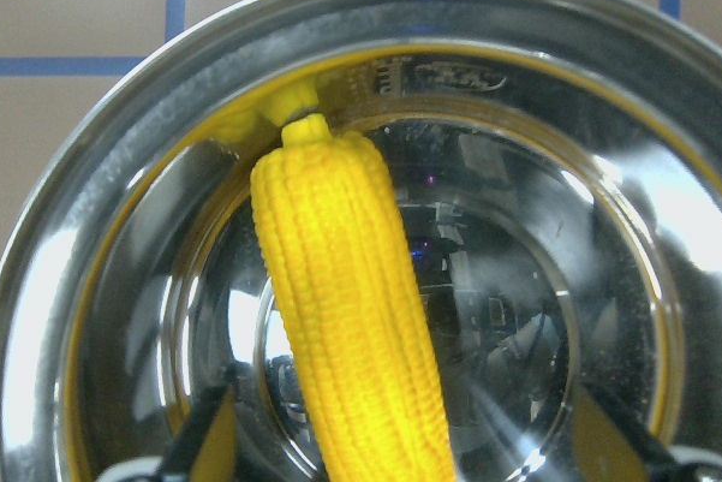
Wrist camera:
TCP vertical move in camera frame for the corn at (327, 218) - up
lateral correction for the corn at (327, 218) - left by 22 mm
the corn at (327, 218) offset from fingertips along pointing direction - 25 mm
